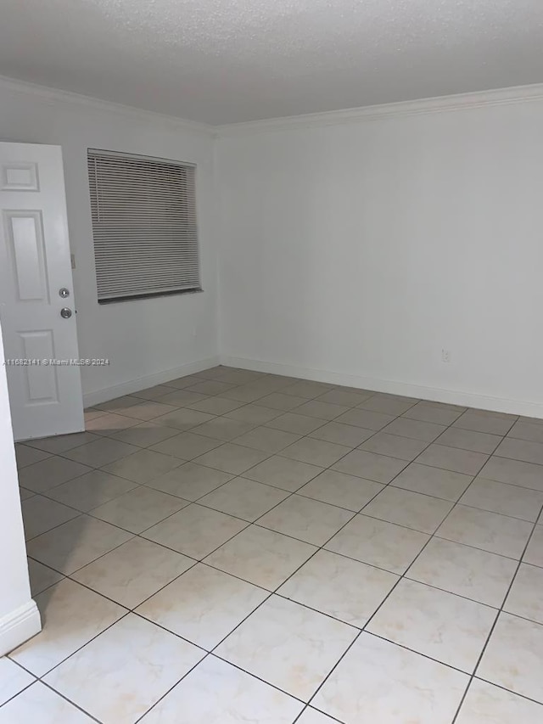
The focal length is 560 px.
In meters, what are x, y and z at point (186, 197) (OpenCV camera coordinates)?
(-0.82, -1.58, 5.42)

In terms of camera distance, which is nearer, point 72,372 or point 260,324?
point 72,372

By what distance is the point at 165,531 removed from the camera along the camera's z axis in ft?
8.96

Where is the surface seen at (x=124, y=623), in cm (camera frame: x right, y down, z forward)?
(-55, 97, 210)

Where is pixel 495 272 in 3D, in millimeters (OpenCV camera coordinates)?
(1732, -694, 4344)

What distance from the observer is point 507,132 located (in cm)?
411

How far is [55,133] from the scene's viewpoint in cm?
412

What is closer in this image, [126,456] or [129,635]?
[129,635]

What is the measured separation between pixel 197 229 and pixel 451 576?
4.15 metres

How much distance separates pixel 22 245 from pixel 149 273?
60.3 inches

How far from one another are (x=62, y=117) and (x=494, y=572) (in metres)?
4.07

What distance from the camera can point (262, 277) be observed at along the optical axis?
18.3ft

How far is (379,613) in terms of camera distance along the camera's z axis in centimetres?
216

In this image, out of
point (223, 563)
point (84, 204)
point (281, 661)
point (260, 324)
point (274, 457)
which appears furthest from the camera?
point (260, 324)

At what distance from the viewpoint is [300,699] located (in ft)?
5.79

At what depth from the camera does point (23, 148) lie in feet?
11.8

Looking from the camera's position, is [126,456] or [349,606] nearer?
[349,606]

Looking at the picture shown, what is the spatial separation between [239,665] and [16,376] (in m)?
2.66

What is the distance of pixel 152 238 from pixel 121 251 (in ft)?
1.25

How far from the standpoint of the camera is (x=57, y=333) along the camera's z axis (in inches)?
154

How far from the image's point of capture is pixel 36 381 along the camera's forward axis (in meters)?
3.89

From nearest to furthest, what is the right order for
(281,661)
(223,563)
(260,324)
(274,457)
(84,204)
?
(281,661)
(223,563)
(274,457)
(84,204)
(260,324)

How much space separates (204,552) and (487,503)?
1.53m
